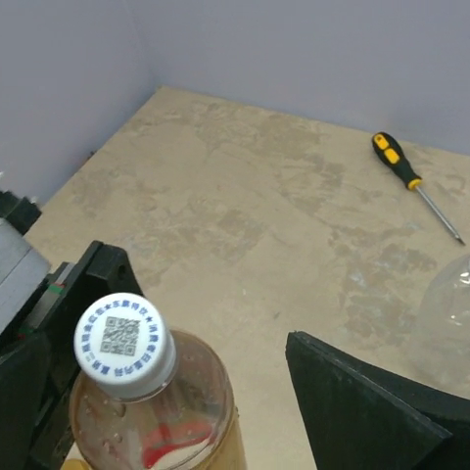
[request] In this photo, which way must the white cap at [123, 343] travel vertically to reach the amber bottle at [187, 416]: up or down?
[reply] Down
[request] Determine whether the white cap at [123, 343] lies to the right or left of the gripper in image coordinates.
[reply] Left
